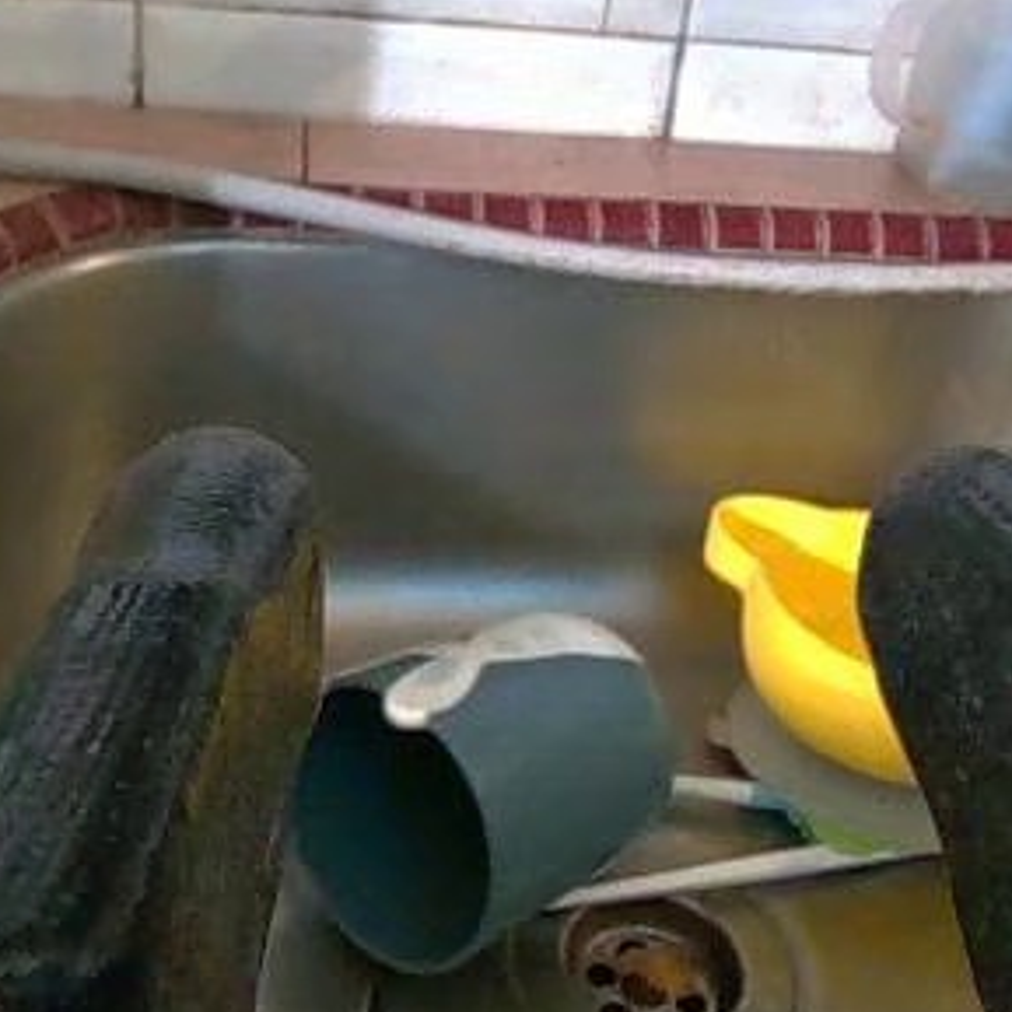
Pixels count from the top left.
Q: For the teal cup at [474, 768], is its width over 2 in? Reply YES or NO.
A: YES
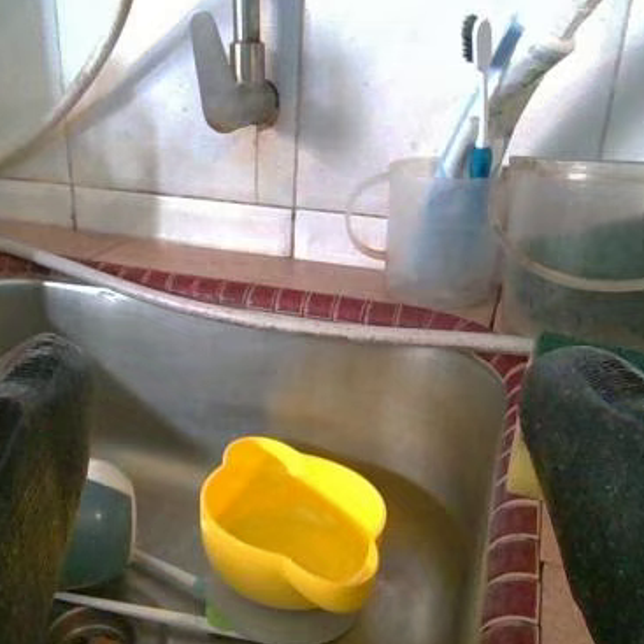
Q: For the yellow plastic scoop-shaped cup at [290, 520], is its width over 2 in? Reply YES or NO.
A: YES
